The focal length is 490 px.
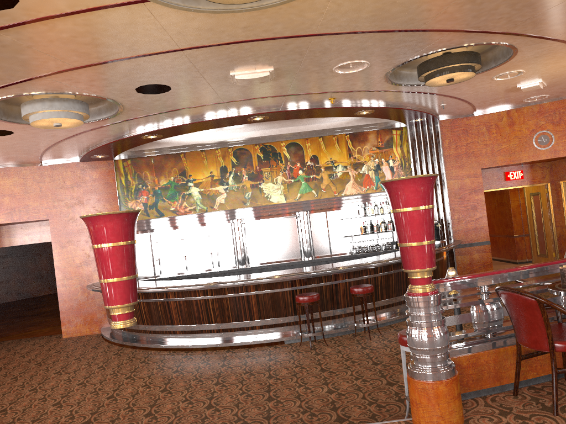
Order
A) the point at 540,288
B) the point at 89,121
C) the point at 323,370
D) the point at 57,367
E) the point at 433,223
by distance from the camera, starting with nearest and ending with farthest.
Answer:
the point at 433,223
the point at 540,288
the point at 323,370
the point at 89,121
the point at 57,367

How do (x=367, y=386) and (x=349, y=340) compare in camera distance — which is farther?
(x=349, y=340)

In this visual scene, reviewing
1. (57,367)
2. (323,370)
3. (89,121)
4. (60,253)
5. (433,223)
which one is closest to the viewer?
(433,223)

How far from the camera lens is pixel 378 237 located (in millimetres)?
10676

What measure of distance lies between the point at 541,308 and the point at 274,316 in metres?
4.83

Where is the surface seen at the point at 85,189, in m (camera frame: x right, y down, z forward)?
(-4.06, -0.61, 10.08)

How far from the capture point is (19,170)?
983 cm

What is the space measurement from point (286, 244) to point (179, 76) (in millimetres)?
5666

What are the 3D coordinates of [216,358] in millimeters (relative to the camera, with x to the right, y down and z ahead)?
(-957, 2004, 7045)

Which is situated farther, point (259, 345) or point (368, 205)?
point (368, 205)

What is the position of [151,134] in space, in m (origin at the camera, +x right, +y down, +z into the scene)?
(-2.20, -1.41, 8.21)

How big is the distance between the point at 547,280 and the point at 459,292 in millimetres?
1002

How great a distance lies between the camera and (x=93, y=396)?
595 centimetres

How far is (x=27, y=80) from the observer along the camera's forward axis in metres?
5.07

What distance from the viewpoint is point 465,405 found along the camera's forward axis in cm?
344

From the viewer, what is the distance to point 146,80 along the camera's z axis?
5541mm

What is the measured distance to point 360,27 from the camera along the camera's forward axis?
4.73 m

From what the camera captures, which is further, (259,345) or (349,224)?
(349,224)

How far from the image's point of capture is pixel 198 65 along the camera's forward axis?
17.2 feet

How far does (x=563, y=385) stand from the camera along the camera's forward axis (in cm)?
359

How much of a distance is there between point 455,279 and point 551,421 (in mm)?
1070

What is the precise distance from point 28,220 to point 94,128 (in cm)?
351

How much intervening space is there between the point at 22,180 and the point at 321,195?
6098mm
